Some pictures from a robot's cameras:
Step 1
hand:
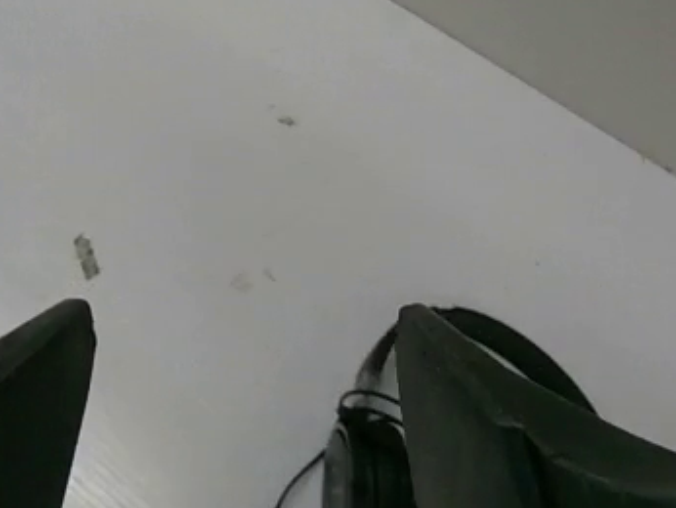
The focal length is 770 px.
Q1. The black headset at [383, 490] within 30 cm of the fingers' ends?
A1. yes

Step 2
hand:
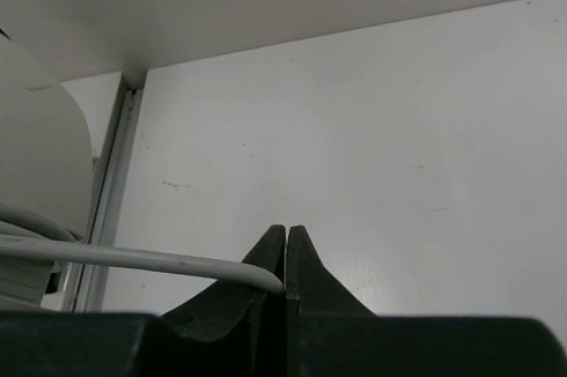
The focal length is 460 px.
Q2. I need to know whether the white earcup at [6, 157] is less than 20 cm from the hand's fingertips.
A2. yes

